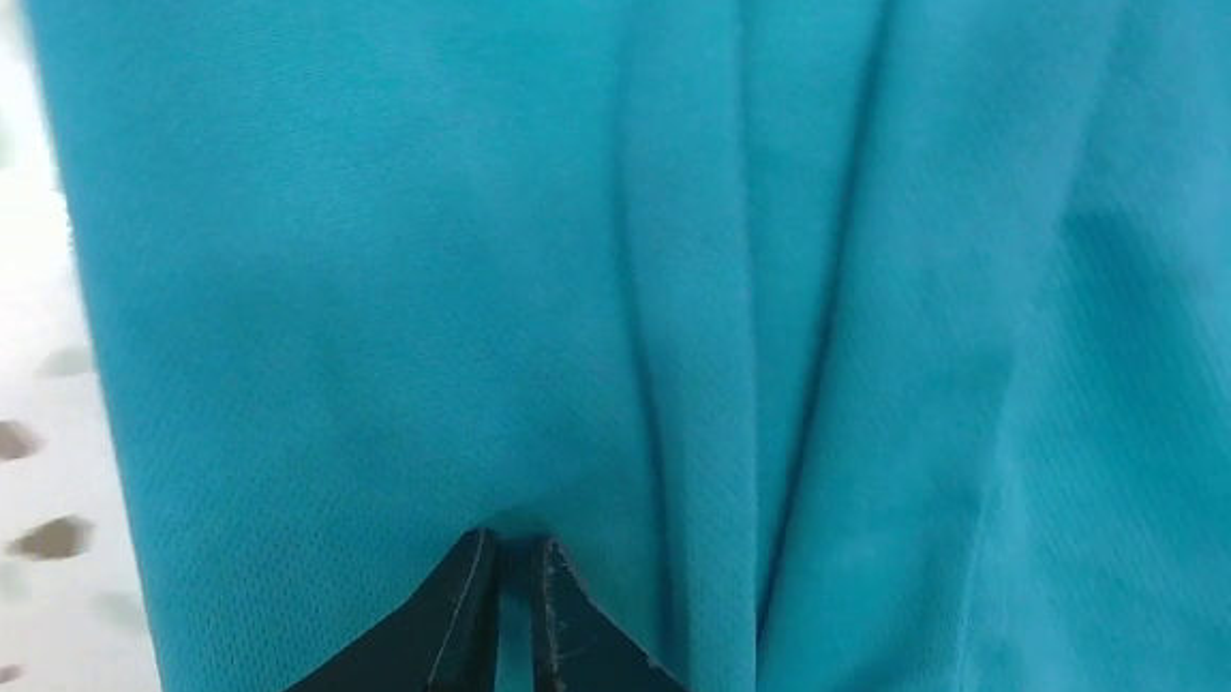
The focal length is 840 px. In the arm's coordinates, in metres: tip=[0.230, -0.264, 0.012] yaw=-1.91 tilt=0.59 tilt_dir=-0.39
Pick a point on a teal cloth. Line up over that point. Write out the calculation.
Teal cloth: at (756, 245)
Spot straight below the gripper: (513, 551)
Gap right in the image: about 0.040 m
Gap up in the image: about 0.054 m
Image right, in the arm's axes = (cos(yaw), sin(yaw)) = (cos(-1.91), sin(-1.91)) = (-0.333, -0.943)
Image up, in the arm's axes = (-sin(yaw), cos(yaw)) = (0.943, -0.333)
Move = gap right * image right + gap up * image up = 0.040 * (-0.333, -0.943) + 0.054 * (0.943, -0.333) = (0.038, -0.056) m
Goal = tip + move = (0.230, -0.264) + (0.038, -0.056) = (0.268, -0.320) m
Distance to move = sqrt(0.038^2 + (-0.056)^2) = 0.068 m
Lined up to begin with (within 0.02 m)? 0.068 >= 0.02, so no
